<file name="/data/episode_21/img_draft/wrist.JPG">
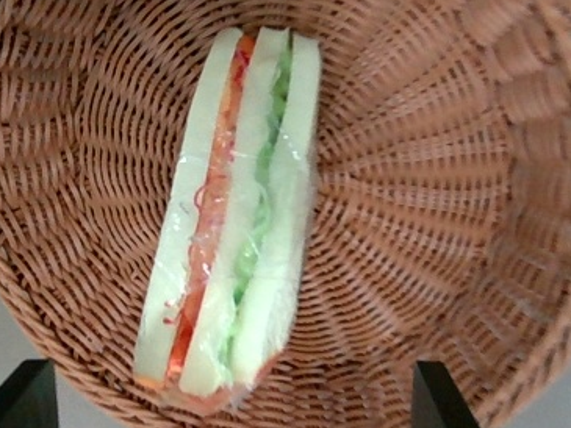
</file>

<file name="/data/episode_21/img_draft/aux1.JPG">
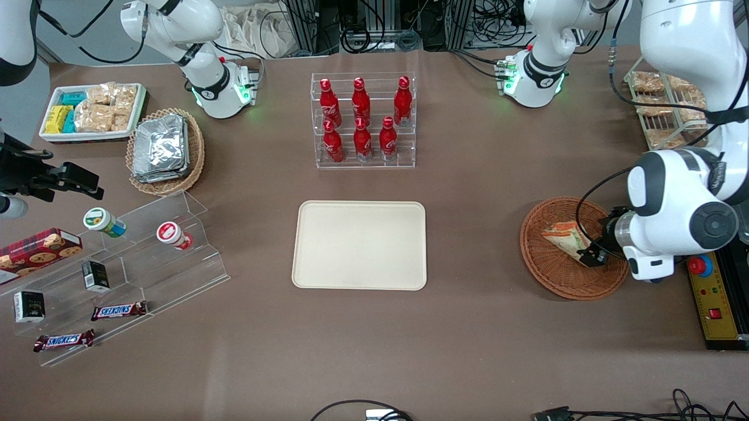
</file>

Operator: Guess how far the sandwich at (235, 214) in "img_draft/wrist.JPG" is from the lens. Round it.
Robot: 9 inches
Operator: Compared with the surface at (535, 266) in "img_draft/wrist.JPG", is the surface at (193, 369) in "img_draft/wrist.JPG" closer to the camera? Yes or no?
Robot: yes
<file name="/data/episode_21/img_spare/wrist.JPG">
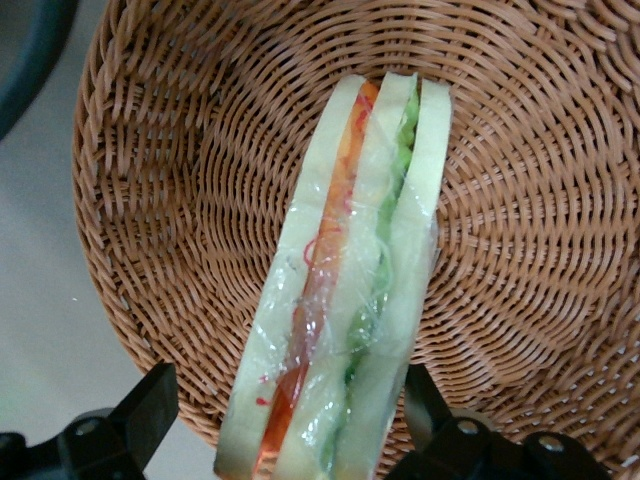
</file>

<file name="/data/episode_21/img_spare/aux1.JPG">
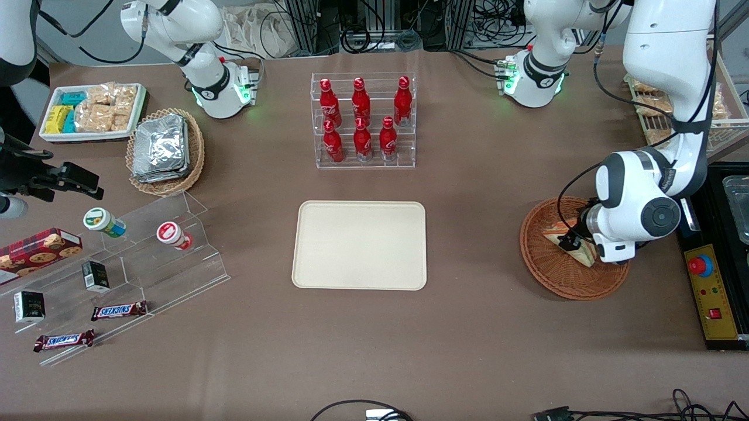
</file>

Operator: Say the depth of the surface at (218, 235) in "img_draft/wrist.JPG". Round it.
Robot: 9 inches
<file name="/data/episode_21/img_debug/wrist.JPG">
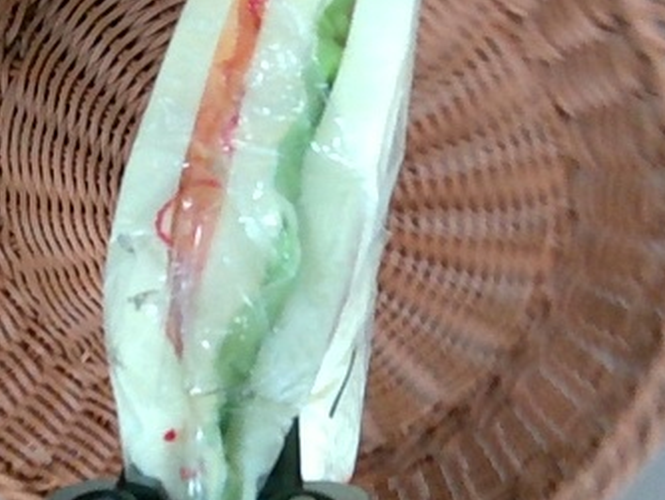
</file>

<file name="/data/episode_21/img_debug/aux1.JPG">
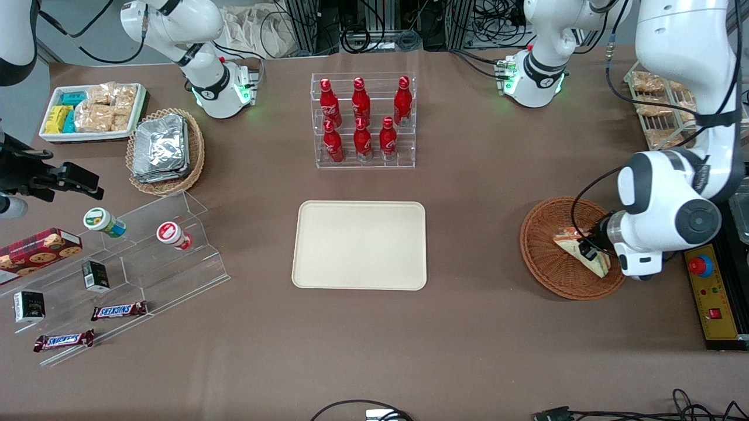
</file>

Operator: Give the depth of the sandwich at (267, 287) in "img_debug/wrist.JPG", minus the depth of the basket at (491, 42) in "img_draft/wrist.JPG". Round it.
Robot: -5 inches
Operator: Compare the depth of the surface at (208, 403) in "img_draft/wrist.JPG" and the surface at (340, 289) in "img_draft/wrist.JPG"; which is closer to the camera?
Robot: the surface at (208, 403) in "img_draft/wrist.JPG"
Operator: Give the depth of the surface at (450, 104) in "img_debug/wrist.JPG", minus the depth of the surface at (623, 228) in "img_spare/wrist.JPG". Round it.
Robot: 4 inches
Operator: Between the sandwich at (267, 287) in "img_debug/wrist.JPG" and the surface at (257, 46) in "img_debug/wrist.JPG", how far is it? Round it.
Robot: 2 inches
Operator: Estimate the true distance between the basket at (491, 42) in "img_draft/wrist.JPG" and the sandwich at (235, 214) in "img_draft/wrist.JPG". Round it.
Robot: 5 inches
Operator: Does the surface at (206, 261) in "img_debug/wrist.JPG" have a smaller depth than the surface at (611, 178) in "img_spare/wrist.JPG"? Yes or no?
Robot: yes
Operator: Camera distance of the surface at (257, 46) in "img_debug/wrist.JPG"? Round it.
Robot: 6 inches
